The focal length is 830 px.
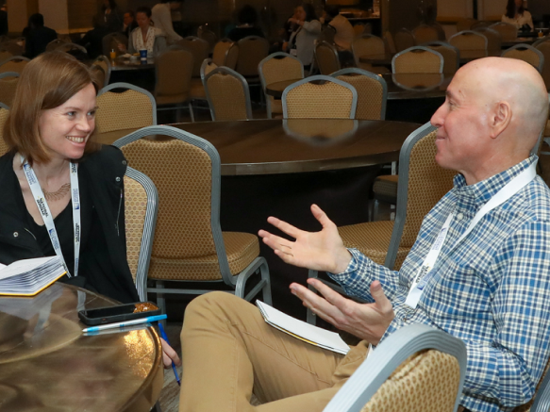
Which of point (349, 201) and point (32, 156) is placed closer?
point (32, 156)

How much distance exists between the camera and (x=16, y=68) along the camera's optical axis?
23.6 feet

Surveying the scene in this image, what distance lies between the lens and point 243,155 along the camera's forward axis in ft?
10.3

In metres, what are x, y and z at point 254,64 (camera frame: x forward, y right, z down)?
(10.02, -0.25, -1.72)

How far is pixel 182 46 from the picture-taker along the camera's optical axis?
28.0ft

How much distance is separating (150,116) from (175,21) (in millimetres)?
10241

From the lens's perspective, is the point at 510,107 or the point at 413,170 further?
the point at 413,170

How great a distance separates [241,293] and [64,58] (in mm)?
1092

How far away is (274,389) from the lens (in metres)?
1.77

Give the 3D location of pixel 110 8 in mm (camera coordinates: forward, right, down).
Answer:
(13703, -2737, -3289)

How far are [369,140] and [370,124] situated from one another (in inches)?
20.1

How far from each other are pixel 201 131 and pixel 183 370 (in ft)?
7.66

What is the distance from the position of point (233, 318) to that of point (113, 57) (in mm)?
7480

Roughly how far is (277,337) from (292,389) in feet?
0.38

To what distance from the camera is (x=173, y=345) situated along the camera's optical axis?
3262mm

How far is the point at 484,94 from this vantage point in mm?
1601

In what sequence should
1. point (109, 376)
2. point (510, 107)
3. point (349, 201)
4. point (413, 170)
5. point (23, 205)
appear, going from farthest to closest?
point (349, 201)
point (413, 170)
point (23, 205)
point (510, 107)
point (109, 376)

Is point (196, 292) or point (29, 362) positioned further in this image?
point (196, 292)

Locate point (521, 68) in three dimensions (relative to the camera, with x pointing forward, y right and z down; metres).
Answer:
(1.60, 0.47, -0.26)

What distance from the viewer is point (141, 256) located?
235cm

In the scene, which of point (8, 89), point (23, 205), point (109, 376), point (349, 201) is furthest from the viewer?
point (8, 89)

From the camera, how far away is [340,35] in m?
10.1

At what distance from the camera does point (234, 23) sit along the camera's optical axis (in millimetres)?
16348
